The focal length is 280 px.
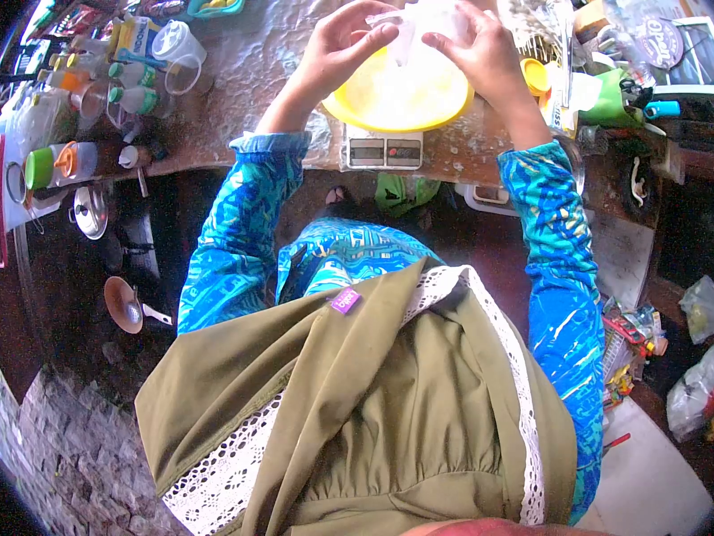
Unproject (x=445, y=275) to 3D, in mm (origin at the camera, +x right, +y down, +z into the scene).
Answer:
(82, 7, 245)

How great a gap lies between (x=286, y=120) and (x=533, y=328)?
0.34 metres

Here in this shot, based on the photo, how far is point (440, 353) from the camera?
18.5 cm

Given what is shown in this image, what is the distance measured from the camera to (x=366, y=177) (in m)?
1.18

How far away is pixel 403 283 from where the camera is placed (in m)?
0.22

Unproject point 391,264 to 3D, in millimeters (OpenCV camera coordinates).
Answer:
(42, -4, 335)

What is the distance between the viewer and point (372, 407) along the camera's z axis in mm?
154

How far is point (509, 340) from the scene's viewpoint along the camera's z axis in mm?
192

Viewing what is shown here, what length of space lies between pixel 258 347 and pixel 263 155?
181 mm

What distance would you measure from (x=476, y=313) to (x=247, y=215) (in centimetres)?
24.8

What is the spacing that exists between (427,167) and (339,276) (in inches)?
15.24

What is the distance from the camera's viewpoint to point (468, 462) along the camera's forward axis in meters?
0.13

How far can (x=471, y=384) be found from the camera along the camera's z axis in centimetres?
17.6

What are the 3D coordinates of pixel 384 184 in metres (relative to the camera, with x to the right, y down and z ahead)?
(0.104, -0.323, 1.029)

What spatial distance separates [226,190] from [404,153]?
378mm

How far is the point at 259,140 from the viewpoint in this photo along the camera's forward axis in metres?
0.24

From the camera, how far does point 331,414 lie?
0.14 m
